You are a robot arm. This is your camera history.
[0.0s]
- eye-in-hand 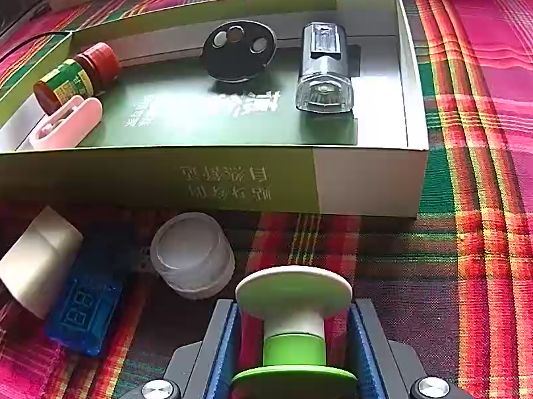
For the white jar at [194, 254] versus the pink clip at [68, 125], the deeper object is the pink clip.
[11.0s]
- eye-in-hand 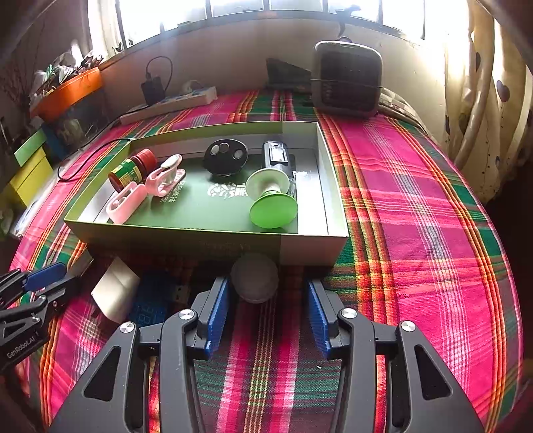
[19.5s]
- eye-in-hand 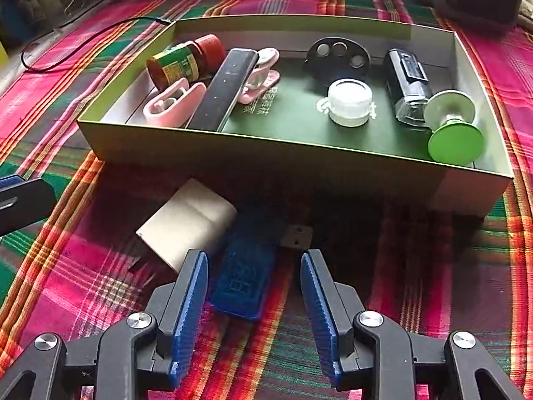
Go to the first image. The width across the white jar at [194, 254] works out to 1.0 inches.
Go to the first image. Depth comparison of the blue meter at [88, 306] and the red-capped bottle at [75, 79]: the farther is the red-capped bottle.
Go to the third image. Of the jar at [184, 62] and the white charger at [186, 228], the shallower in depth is the white charger.
